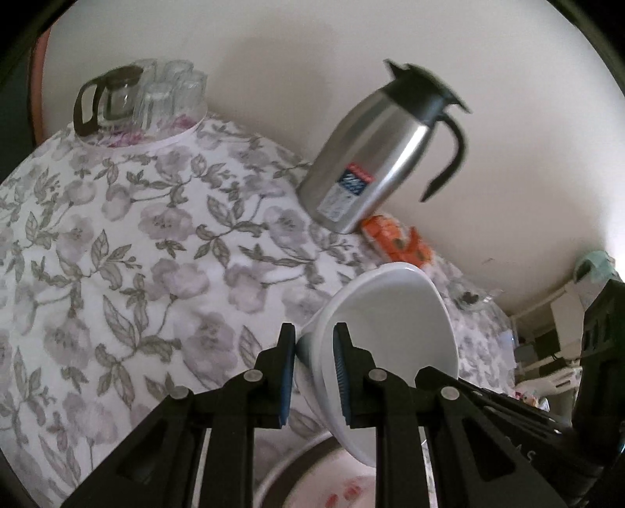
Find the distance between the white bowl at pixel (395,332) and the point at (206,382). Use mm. The actual distance between the white bowl at pixel (395,332) and the point at (206,382) is close to 176 mm.
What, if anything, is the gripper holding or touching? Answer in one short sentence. The gripper is holding a white bowl by its side.
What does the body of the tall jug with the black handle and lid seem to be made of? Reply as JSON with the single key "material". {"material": "metal"}
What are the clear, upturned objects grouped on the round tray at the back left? Drinking glasses
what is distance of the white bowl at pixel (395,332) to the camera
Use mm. From the viewpoint of this photo, the white bowl at pixel (395,332) is 166 mm away.
